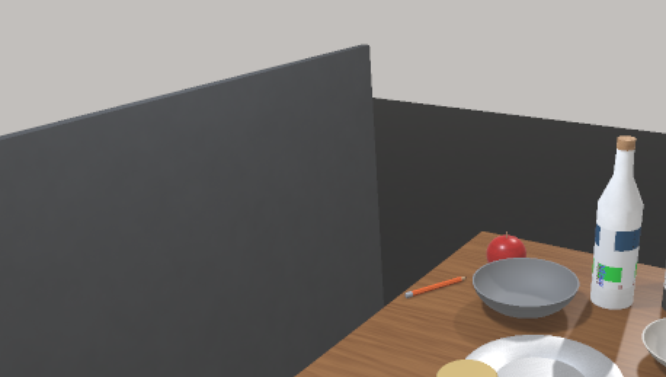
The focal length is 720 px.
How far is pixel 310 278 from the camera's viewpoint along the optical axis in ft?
5.203

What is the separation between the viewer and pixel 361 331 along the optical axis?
122.1cm

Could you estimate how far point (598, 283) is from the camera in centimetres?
121.6

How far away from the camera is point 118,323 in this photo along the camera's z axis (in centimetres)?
120.6

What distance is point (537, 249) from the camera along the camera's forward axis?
1.466 meters

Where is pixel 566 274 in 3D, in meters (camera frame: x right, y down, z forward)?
(0.420, 0.154, 1.262)

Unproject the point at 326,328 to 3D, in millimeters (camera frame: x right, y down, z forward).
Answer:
(-16, 320, 1661)

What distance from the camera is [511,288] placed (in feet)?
4.265

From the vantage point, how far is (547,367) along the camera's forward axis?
3.480 ft

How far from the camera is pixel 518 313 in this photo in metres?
1.167

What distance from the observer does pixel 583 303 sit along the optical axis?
1241mm
